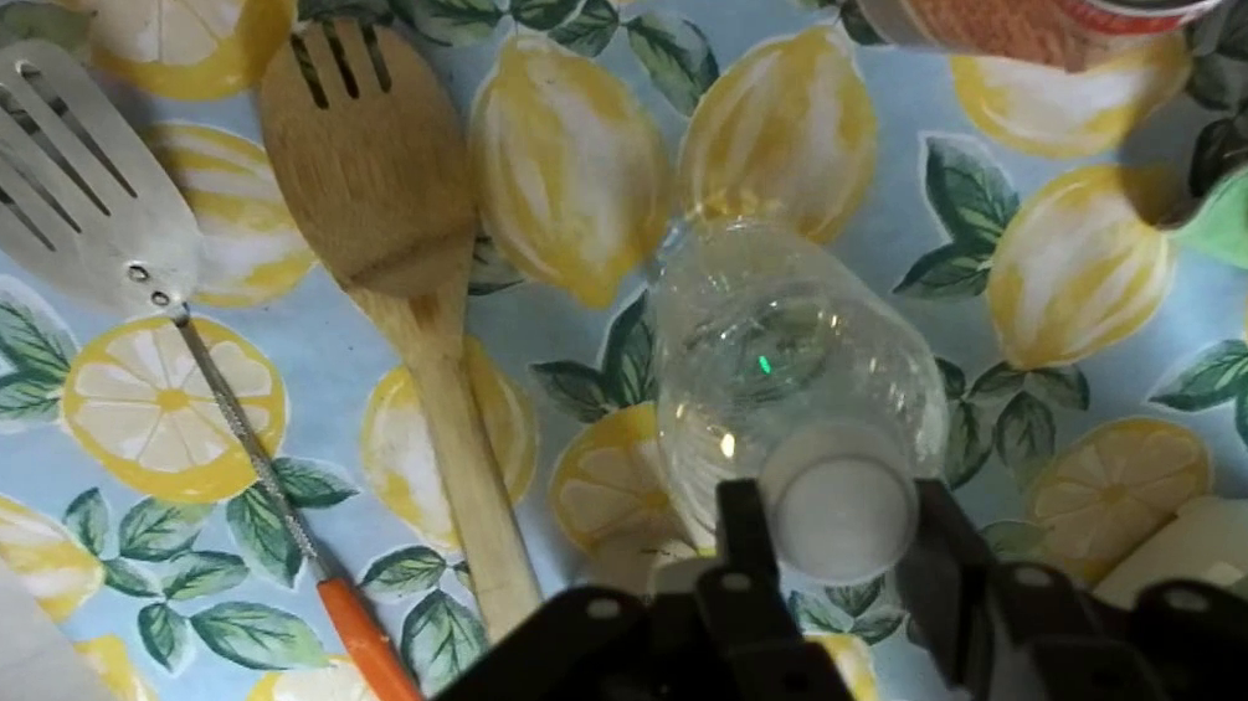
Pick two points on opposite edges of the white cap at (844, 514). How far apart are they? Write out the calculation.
True size ~ 2.9 cm
Endpoints: (822, 421), (860, 581)
Apparent size = sqrt((860 - 822)**2 + (581 - 421)**2) = 164 px
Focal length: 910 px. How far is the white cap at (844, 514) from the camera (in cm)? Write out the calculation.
Depth = focal length * true size / apparent size = 910 * 2.9 / 164 = 16.1 cm
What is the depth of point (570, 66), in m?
0.311
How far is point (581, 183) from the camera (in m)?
0.326
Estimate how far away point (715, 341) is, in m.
0.204
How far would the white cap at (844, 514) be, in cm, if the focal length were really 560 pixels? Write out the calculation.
Depth = focal length * true size / apparent size = 560 * 2.9 / 164 = 9.9 cm
